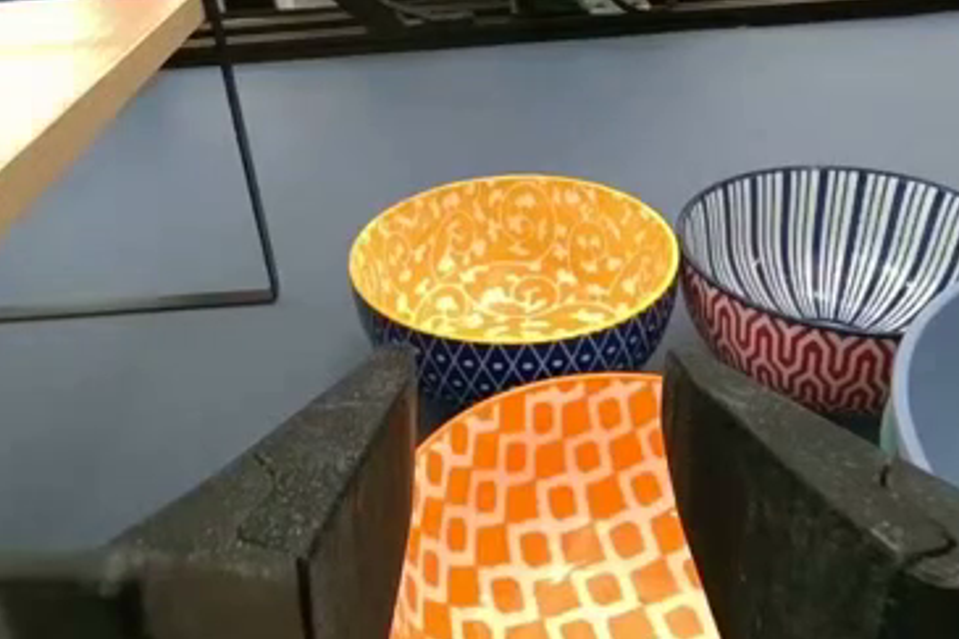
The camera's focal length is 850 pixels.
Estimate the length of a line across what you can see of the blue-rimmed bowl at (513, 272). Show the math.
True span ~ 11.8 cm
Edge pixels: (363, 320), (677, 243)
Span in pixels = sqrt((677 - 363)**2 + (320 - 243)**2) = 323 px
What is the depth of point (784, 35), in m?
0.728
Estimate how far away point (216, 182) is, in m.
0.537
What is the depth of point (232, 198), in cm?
51.5
